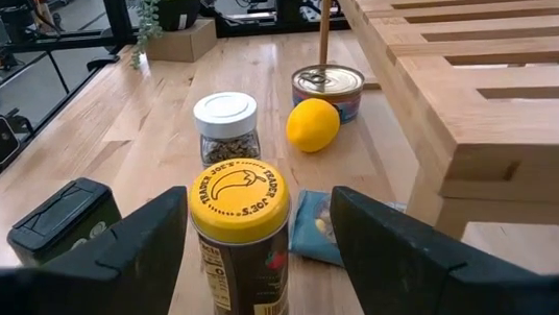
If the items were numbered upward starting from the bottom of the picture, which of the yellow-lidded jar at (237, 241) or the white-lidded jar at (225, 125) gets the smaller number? the yellow-lidded jar
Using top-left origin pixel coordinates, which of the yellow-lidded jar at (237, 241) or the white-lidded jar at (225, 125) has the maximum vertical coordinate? the yellow-lidded jar
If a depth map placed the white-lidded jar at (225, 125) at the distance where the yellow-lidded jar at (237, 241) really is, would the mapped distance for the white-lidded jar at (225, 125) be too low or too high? too low
